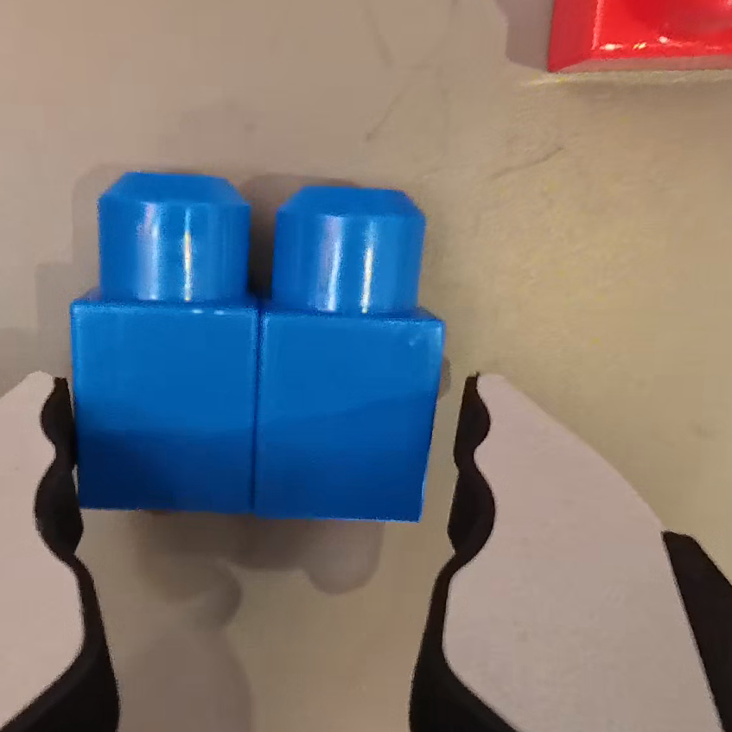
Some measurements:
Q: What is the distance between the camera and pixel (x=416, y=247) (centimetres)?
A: 12.5
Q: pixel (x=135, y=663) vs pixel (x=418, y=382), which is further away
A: pixel (x=135, y=663)
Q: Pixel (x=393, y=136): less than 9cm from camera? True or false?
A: False
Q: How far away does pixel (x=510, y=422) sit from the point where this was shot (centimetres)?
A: 11.3
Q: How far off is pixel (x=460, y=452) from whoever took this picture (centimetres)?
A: 12.3
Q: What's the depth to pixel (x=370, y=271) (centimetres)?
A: 12.0
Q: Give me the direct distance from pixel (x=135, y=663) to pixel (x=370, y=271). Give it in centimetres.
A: 11.6
